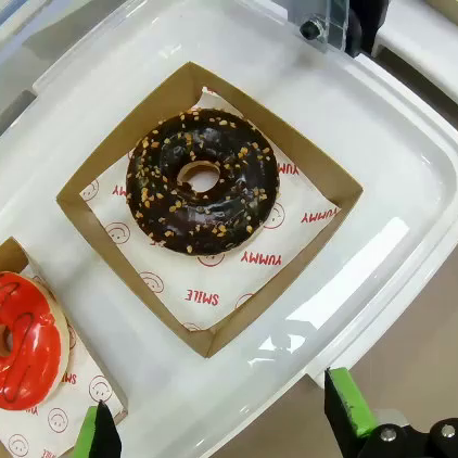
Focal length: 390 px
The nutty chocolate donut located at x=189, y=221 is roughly 90 mm across.
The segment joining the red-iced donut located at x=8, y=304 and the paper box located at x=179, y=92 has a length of 178 mm.
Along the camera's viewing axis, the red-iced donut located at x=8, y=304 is 239 mm out.
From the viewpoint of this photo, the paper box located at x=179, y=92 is 242 mm away.
